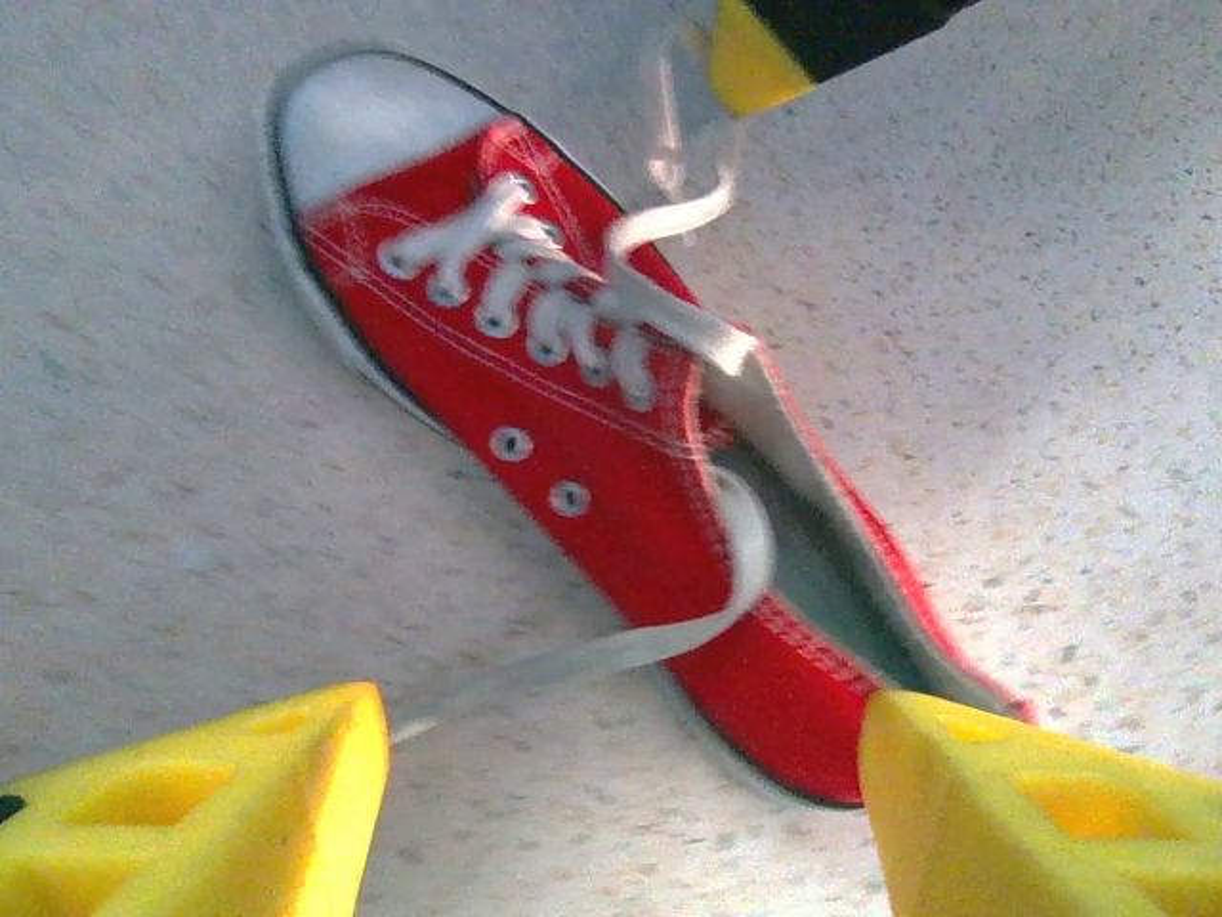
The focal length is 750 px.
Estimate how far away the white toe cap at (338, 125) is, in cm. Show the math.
Real size ≈ 5.2 cm
Edge pixels: (278, 152), (446, 78)
Apparent size = √((446 - 278)² + (152 - 78)²) = 184 px
Distance from the camera = focal length · real size / apparent size = 750 · 5.2 / 184 = 21.2 cm
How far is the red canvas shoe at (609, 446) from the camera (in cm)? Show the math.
Real size ≈ 22.2 cm
Edge pixels: (386, 51), (807, 798)
Apparent size = √((807 - 386)² + (798 - 51)²) = 857 px
Distance from the camera = focal length · real size / apparent size = 750 · 22.2 / 857 = 19.4 cm
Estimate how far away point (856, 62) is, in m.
0.182
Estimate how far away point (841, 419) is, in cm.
23.5
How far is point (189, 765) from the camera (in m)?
0.071
